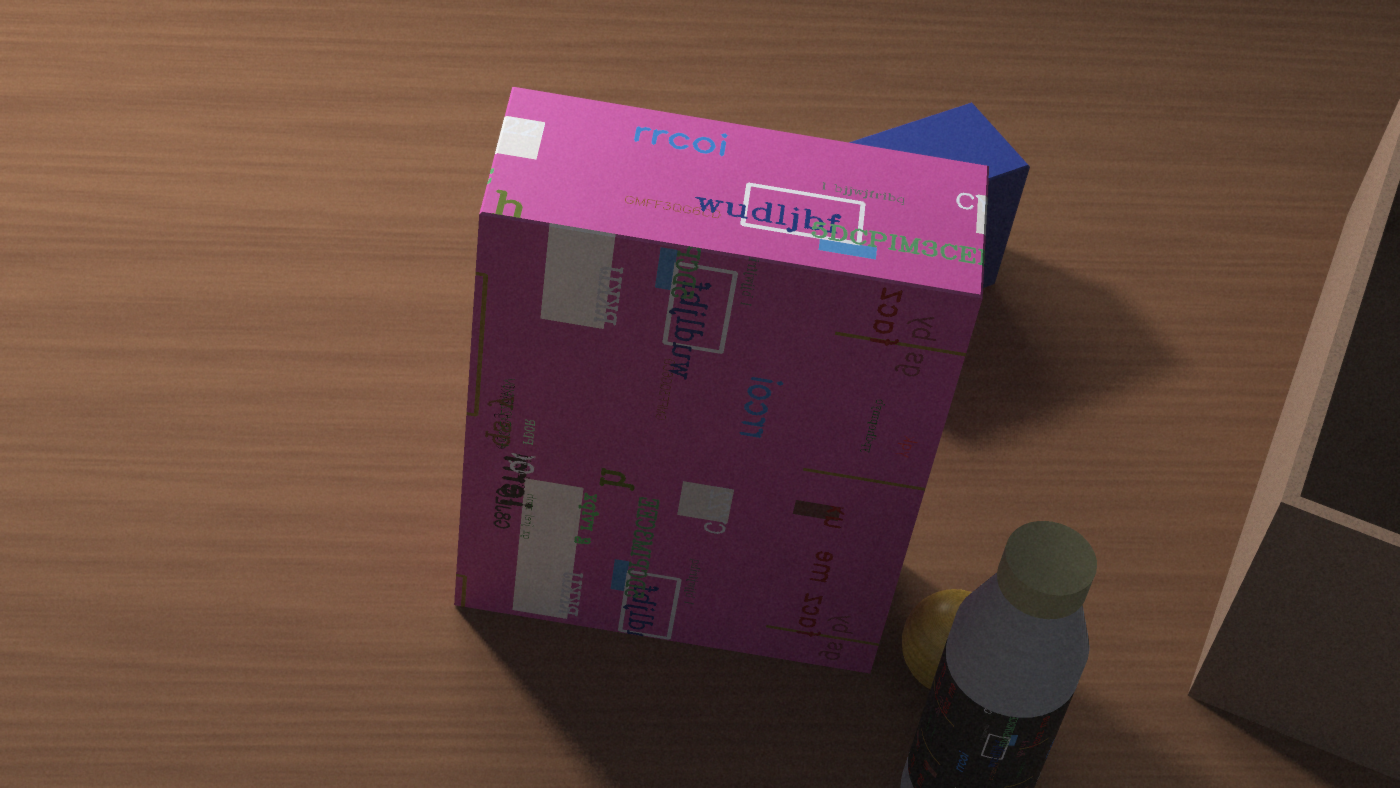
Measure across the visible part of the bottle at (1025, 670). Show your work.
Actual span ≈ 4.5 cm
Edges: (946, 644), (1075, 687)
Apparent span = sqrt((1075 - 946)^2 + (687 - 644)^2) = 136 px
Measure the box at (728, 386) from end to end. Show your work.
Actual span ≈ 16.0 cm
Edges: (471, 343), (944, 422)
Apparent span = sqrt((944 - 471)^2 + (422 - 343)^2) = 480 px
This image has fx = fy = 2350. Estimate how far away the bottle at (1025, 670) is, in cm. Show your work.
Distance = focal length * actual span / apparent span = 2350 * 4.5 / 136 = 77.8 cm
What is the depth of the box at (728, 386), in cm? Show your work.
Distance = focal length * actual span / apparent span = 2350 * 16.0 / 480 = 78.3 cm
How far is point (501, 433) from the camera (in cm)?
81.4
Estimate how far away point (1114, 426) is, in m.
0.993
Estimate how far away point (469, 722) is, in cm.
85.9
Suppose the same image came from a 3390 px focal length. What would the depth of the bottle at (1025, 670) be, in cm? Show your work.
Distance = focal length * actual span / apparent span = 3390 * 4.5 / 136 = 112.2 cm
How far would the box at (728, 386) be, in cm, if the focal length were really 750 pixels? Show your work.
Distance = focal length * actual span / apparent span = 750 * 16.0 / 480 = 25.0 cm
